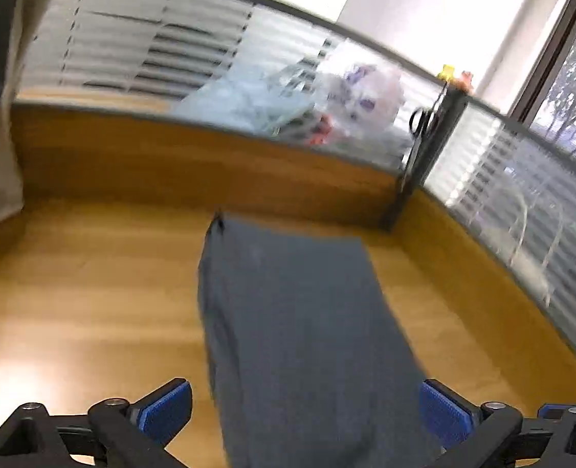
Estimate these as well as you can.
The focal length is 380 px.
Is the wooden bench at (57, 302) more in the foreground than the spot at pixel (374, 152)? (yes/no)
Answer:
yes
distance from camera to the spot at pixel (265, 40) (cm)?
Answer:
54.2 centimetres
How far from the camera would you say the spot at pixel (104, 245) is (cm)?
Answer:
45.7 centimetres
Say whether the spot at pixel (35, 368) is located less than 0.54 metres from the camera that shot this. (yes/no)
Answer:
yes
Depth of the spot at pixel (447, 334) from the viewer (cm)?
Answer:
56.0 centimetres
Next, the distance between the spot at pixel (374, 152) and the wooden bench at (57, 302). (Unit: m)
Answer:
0.576 metres
